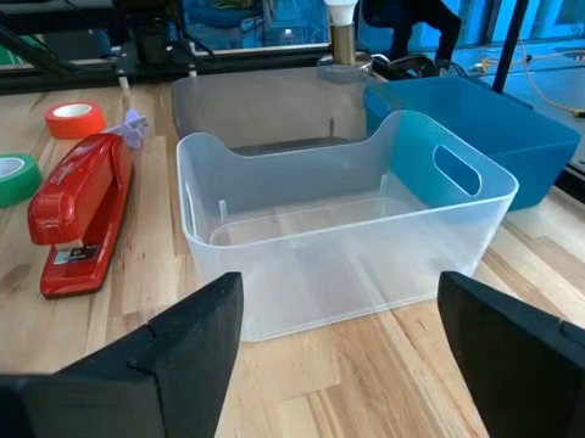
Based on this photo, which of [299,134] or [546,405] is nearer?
[546,405]

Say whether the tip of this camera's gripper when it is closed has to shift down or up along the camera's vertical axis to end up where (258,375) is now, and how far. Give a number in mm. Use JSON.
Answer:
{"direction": "down", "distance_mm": 70}

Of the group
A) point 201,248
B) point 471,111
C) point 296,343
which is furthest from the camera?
point 471,111

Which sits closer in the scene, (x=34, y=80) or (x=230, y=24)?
(x=34, y=80)

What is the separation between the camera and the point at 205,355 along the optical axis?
3.06 inches

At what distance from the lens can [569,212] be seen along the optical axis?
0.342 meters

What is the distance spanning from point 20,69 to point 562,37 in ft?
17.329

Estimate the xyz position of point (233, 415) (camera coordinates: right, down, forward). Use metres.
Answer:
(-0.030, 0.102, 0.205)

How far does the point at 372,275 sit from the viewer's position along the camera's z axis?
0.755 feet

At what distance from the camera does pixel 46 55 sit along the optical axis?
603 mm

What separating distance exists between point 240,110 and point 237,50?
395mm

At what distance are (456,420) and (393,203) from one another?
0.647ft

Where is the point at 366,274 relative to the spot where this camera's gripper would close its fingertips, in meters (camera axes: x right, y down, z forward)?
(0.028, 0.014, 0.119)

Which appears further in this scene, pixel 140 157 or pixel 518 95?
pixel 518 95

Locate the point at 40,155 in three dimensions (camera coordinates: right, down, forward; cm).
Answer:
(-27.6, -7.0, 44.1)

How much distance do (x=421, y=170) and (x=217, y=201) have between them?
17.4 cm

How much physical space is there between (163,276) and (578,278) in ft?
0.994

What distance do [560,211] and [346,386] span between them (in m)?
0.268

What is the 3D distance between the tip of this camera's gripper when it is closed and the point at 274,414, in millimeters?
130

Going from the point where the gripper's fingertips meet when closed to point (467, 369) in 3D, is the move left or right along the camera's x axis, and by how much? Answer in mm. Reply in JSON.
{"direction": "right", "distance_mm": 25}

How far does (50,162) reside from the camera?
42.8 cm

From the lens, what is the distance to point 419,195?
0.344 metres

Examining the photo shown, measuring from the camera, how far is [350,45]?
25.31 inches

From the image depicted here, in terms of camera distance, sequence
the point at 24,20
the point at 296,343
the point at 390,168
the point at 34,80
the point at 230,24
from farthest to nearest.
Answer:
1. the point at 230,24
2. the point at 24,20
3. the point at 34,80
4. the point at 390,168
5. the point at 296,343

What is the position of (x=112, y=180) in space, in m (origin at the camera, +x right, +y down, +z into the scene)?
(-0.157, -0.034, 0.351)

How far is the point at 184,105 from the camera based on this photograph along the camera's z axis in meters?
0.398

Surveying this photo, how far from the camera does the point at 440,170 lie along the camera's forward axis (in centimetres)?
30.6
